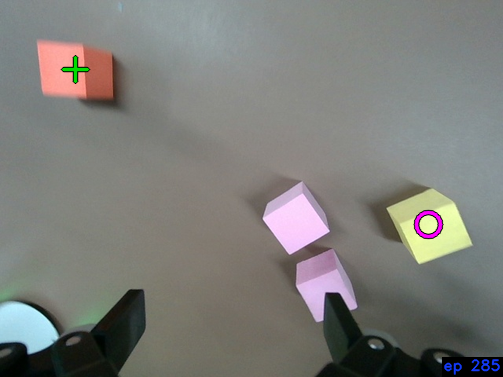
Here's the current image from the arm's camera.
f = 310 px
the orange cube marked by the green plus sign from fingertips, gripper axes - 0.210 m to the left, 0.194 m up and 0.226 m forward.
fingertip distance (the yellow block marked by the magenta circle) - 0.289 m.
